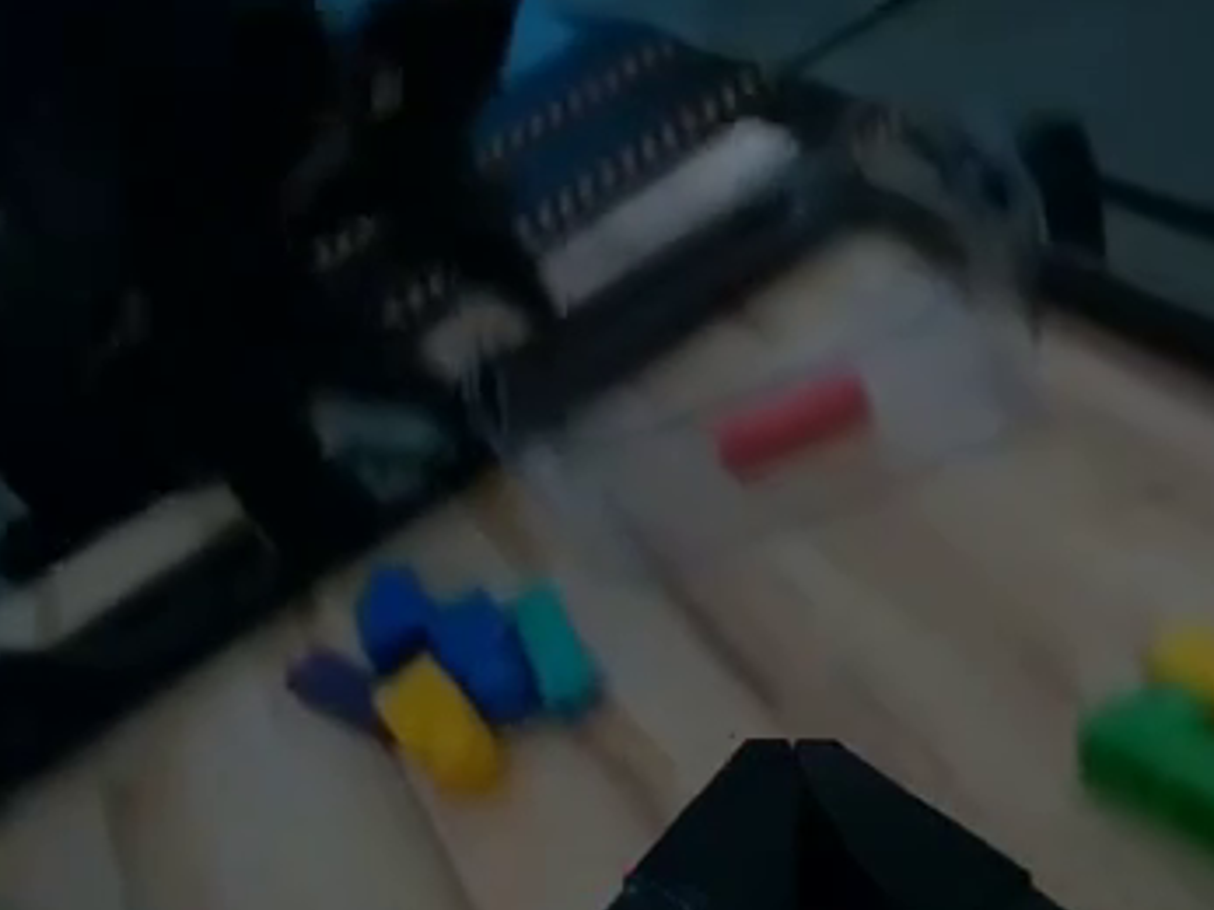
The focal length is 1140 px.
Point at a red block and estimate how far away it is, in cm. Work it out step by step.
Location: (785, 425)
Endpoints: (718, 453), (867, 392)
Size in pixels = √((867 - 718)² + (453 - 392)²) = 161 px
True size ≈ 8.0 cm
Depth = focal length × true size / size in pixels = 1140 × 8.0 / 161 = 56.6 cm
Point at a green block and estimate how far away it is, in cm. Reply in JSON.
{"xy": [1212, 778], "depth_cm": 34.8}
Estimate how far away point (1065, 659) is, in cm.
43.2
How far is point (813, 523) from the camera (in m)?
0.527
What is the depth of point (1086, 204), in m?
0.633
